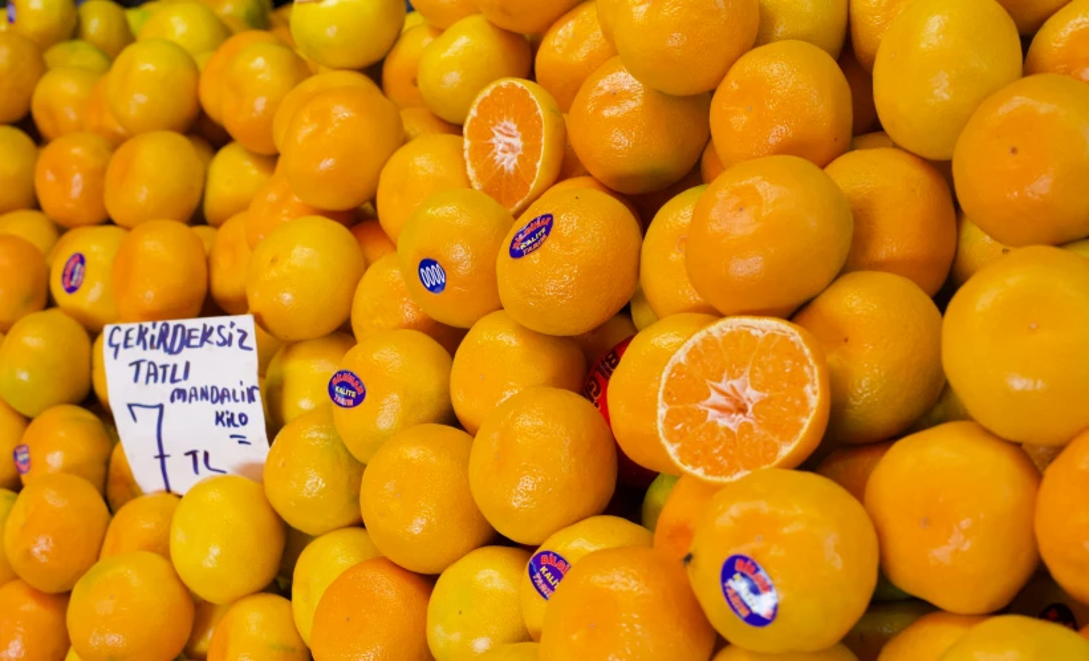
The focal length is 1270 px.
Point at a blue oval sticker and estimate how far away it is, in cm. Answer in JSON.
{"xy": [748, 591], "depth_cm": 43.5}
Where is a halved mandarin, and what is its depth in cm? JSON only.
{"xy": [743, 398], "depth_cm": 48.9}
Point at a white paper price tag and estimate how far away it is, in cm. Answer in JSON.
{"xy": [186, 400], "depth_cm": 76.3}
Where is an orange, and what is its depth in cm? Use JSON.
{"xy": [955, 516], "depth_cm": 43.9}
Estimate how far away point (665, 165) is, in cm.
63.2
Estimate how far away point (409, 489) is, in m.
0.59
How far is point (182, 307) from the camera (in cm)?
81.7
